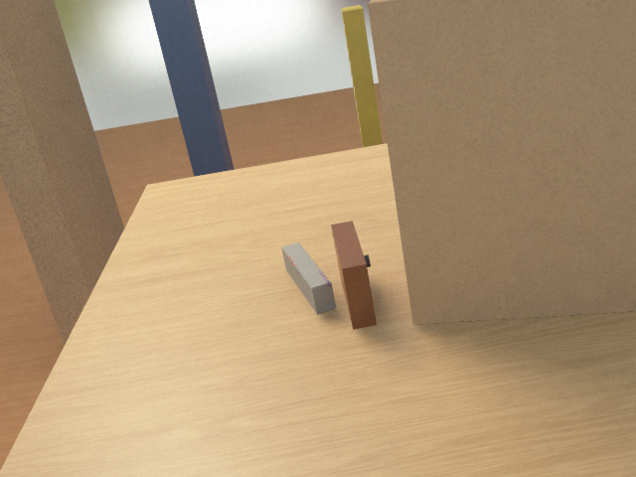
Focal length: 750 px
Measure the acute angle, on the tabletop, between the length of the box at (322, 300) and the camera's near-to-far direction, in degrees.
13
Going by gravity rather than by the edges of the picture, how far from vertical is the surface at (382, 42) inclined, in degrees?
0
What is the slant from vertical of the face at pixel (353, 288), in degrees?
0
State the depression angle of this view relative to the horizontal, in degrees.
24
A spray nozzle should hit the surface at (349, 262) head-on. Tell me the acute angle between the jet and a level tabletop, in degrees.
88
